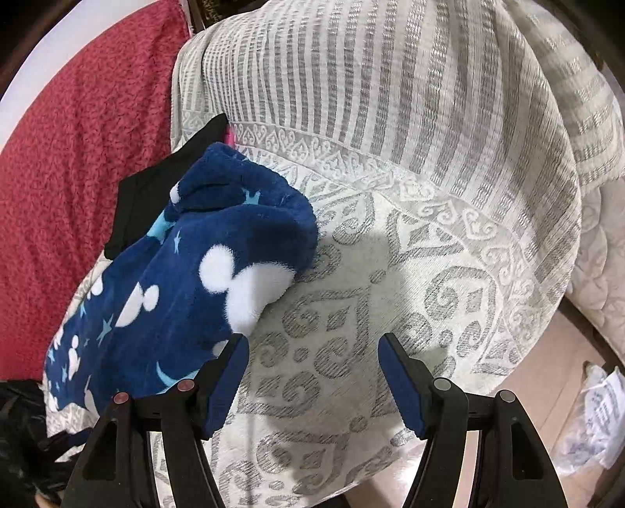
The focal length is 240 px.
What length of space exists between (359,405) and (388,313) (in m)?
0.06

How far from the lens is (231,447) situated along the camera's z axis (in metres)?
0.12

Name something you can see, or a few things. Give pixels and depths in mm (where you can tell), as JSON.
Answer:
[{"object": "pants", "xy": [187, 289]}, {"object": "grey striped cover", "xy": [410, 97], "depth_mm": 127}, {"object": "black folded garment", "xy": [164, 187], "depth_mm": 293}, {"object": "red blanket", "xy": [70, 164]}]

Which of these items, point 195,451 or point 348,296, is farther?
point 348,296

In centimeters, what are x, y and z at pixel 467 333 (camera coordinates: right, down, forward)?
(9.1, 3.7, 11.7)

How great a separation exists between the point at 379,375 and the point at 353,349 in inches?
0.89

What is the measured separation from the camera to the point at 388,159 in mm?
180

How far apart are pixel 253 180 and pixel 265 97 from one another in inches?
6.07

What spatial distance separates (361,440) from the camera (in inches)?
4.27

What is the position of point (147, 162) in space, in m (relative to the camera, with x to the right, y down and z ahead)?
(-0.366, -0.240, 0.391)

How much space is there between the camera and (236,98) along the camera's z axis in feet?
0.85

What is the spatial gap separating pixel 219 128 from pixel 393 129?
28.8 centimetres

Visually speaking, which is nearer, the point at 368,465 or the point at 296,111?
the point at 368,465

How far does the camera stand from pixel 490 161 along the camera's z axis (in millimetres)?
116

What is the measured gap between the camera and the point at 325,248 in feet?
0.59

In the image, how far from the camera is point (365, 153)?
190mm

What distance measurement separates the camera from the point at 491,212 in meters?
0.14

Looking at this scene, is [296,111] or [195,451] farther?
[296,111]
